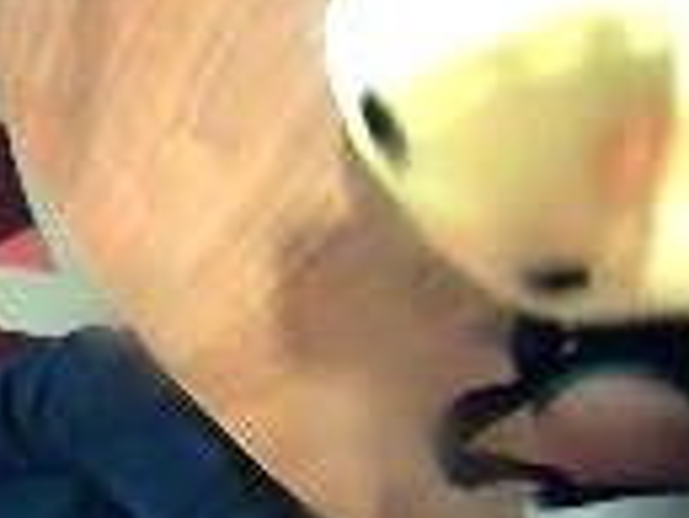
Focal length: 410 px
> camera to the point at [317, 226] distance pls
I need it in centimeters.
9.4 cm
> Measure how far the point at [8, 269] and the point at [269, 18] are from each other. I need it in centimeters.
139.8 cm
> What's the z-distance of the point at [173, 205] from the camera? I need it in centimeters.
10.9 cm
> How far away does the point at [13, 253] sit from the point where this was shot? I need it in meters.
1.068 m
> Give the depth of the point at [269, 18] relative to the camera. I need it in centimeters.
7.9 cm
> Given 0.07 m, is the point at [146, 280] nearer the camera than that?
no
